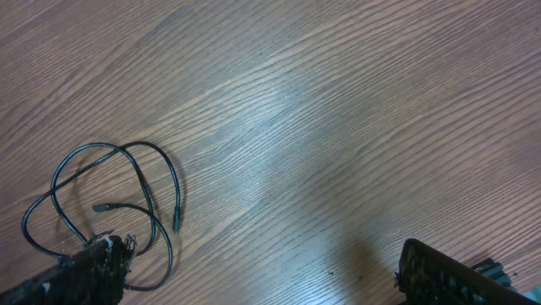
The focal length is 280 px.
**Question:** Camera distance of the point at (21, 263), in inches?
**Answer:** About 15.2 in.

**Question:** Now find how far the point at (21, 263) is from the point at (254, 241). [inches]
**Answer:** About 13.2 in, straight-line.

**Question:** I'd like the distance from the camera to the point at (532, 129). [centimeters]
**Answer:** Maybe 34.7 cm.

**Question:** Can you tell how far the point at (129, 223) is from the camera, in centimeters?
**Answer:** Approximately 37.7 cm.

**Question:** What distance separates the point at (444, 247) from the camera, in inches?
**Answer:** About 13.9 in from the camera.

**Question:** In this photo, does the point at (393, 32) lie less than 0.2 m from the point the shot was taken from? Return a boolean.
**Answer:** False

